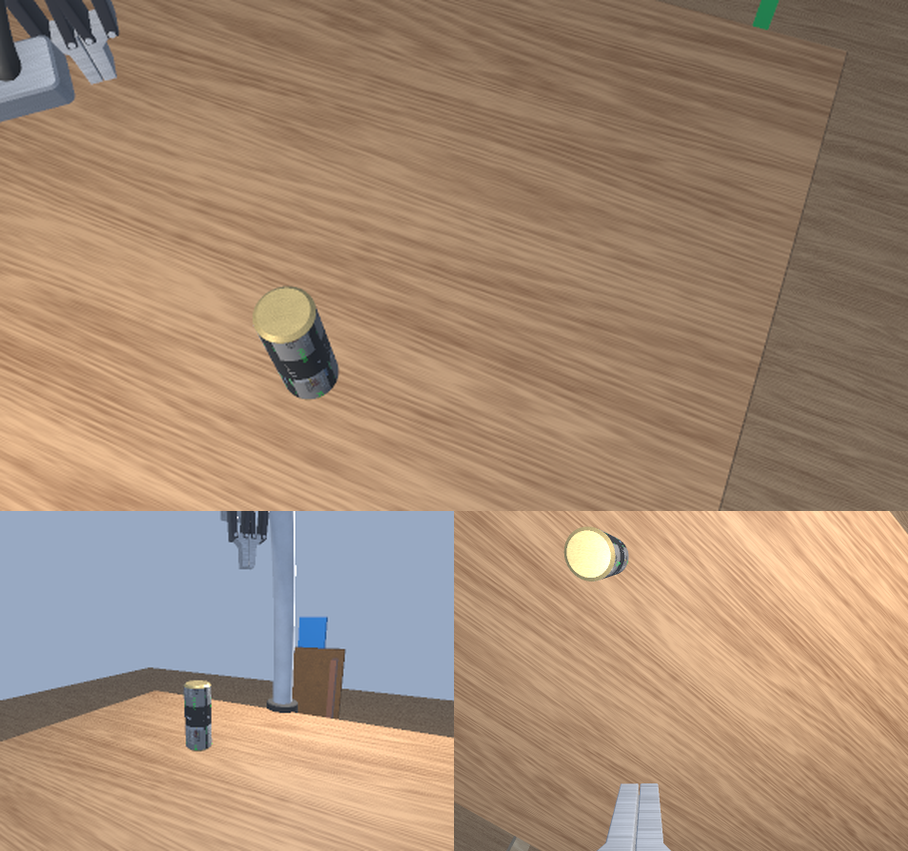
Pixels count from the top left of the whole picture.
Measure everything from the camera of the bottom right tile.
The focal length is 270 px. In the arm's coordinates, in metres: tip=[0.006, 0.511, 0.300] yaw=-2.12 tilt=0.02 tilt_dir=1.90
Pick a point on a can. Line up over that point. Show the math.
Can: at (594, 554)
Going straight down, the gripper lands at: (654, 631)
Gap right in the image ~ -0.056 m
Gap up in the image ~ 0.116 m
Image right, in the arm's axes = (cos(yaw), sin(yaw)) = (cos(-2.12), sin(-2.12)) = (-0.522, -0.853)
Image up, in the arm's axes = (-sin(yaw), cos(yaw)) = (0.853, -0.522)
Move = gap right * image right + gap up * image up = -0.056 * (-0.522, -0.853) + 0.116 * (0.853, -0.522) = (0.128, -0.013) m
Target = tip + move = (0.006, 0.511) + (0.128, -0.013) = (0.134, 0.498) m
Distance to move = sqrt(0.128**2 + (-0.013)**2) = 0.129 m
Lined up before the move (within 0.02 m)? 0.129 >= 0.02, so no
